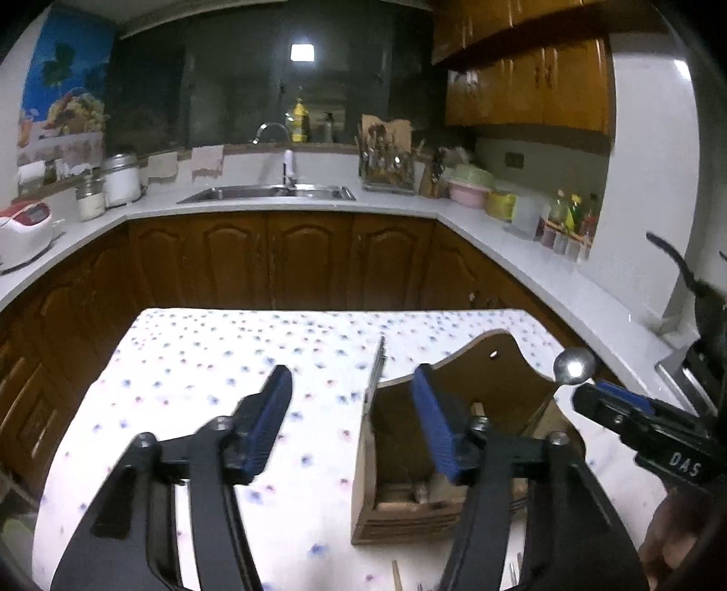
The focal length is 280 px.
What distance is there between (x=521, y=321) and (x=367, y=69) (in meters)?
1.743

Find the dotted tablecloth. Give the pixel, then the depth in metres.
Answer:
(204, 363), 0.342 metres

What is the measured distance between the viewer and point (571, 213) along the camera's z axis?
0.828m

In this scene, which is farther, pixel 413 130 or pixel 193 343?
pixel 413 130

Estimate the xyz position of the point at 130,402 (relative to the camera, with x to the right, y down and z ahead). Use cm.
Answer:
(-27.6, 13.0, 25.5)

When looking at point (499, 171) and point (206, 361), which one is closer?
point (206, 361)

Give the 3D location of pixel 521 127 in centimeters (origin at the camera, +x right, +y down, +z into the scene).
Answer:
(75.4, -74.9, 89.0)

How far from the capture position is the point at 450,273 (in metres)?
1.027

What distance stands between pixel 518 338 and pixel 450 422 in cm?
46.1

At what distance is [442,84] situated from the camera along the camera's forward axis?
4.612 feet

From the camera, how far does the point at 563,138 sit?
74.3 cm

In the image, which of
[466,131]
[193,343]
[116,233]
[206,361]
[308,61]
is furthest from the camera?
[466,131]

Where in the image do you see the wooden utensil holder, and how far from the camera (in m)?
(395, 513), 0.116 m

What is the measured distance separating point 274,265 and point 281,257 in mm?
49

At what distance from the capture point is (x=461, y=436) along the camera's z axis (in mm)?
70

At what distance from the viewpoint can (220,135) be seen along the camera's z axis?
4.699ft

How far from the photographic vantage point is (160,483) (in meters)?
0.053

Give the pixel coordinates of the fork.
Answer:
[375,363]

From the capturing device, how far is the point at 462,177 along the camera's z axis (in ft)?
4.616

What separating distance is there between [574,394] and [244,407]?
7.14 inches
